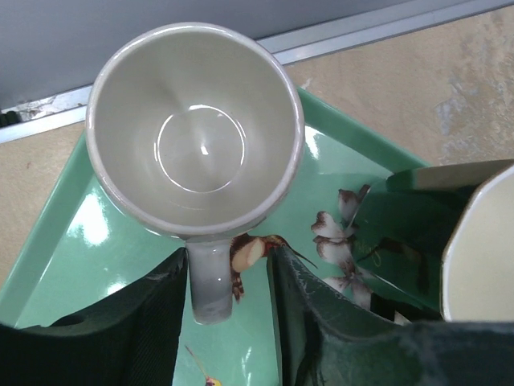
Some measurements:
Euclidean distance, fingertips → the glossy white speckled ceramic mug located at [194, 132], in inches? 2.1 inches
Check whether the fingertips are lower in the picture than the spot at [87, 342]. no
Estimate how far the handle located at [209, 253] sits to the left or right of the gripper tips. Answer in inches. left 0.3 inches
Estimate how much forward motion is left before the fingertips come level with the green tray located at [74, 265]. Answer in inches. 1.0 inches
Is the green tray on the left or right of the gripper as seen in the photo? left
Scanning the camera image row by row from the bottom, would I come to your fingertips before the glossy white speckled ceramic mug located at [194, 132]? yes
